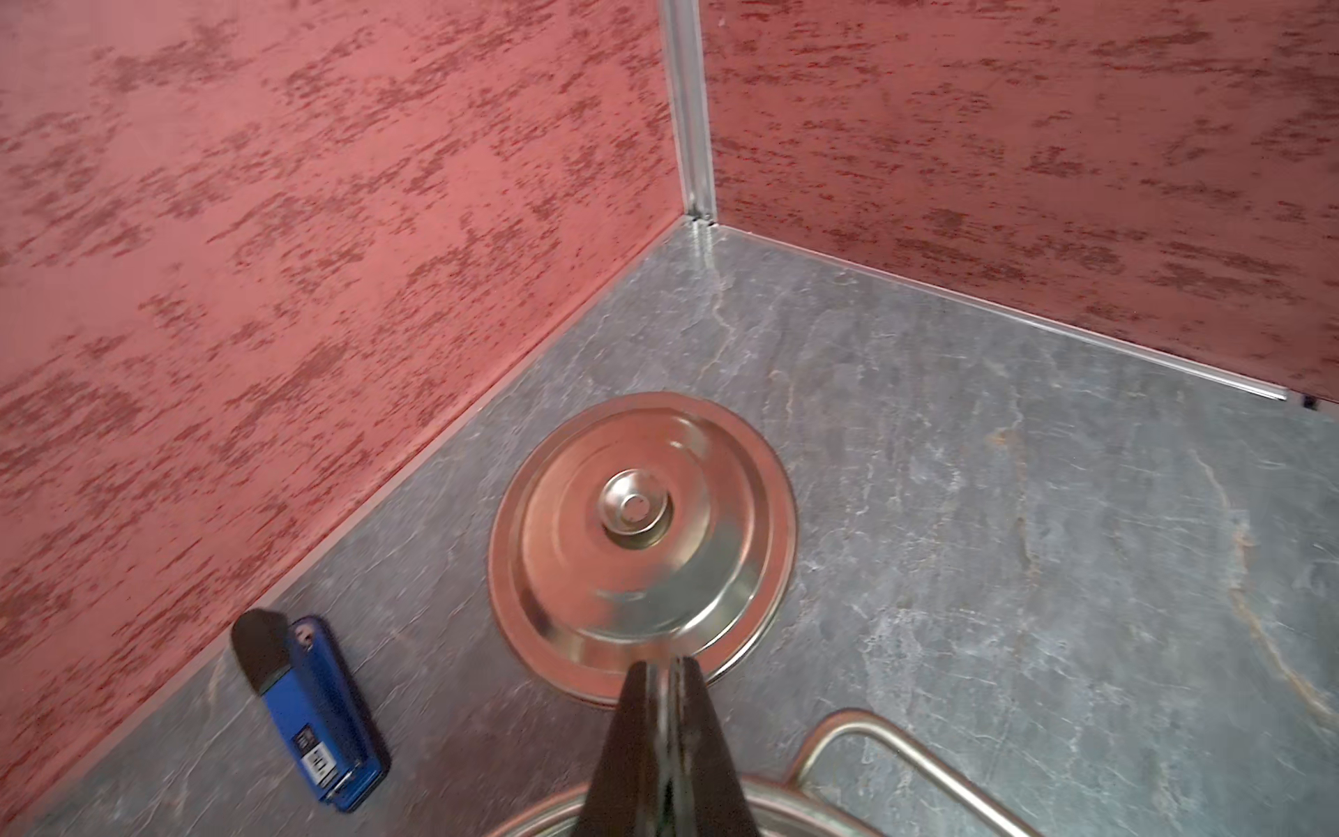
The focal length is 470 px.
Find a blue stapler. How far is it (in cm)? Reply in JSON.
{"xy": [290, 660], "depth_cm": 33.6}
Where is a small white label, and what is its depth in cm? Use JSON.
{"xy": [318, 762], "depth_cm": 30.4}
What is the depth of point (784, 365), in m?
0.485
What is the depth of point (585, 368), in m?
0.530
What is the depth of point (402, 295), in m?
0.446
